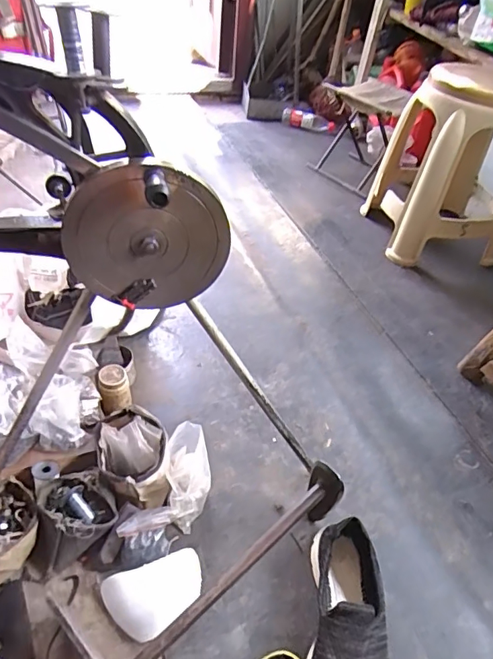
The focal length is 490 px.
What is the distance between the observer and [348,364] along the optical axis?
968mm

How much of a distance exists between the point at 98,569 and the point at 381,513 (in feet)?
1.377

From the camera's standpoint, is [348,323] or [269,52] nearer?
[348,323]

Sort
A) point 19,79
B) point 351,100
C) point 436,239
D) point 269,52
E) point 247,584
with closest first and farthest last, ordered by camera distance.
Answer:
point 19,79
point 247,584
point 436,239
point 351,100
point 269,52

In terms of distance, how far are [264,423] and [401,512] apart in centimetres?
25.8

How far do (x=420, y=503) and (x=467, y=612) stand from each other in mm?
158

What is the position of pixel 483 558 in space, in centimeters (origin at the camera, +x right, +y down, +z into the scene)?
(35.0, 33.7, 71.5)

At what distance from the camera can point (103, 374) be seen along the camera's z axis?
0.784 meters

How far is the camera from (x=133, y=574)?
635 millimetres

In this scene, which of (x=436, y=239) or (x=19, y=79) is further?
(x=436, y=239)

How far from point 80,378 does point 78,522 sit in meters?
0.222

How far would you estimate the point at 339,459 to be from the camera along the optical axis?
0.804m

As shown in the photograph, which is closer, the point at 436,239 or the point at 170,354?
the point at 170,354

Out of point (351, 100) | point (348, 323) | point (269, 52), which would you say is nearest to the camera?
point (348, 323)

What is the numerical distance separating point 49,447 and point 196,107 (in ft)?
4.806

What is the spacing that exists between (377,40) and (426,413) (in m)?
1.229

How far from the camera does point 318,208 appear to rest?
1.355 m

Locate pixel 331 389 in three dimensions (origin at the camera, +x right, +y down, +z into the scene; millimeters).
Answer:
(160, 112, 921)

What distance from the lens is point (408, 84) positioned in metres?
1.584

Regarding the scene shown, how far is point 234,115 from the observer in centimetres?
177.1

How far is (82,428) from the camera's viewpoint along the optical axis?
0.718 meters

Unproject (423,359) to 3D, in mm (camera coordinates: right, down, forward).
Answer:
(356, 60, 980)

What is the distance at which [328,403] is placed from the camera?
35.12 inches
